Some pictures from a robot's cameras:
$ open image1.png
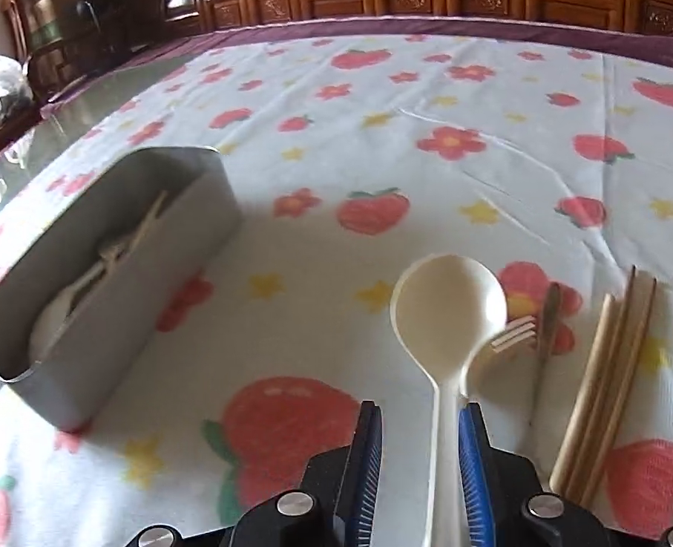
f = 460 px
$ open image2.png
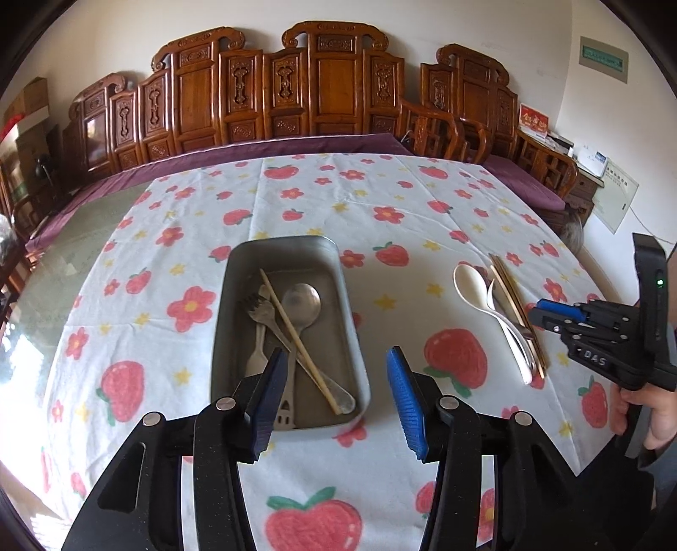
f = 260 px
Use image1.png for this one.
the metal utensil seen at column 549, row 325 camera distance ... 215 millimetres
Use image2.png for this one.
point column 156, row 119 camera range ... 890 millimetres
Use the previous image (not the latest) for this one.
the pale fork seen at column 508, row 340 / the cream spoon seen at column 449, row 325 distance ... 29 millimetres
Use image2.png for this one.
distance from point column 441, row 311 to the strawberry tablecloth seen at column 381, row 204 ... 247 millimetres
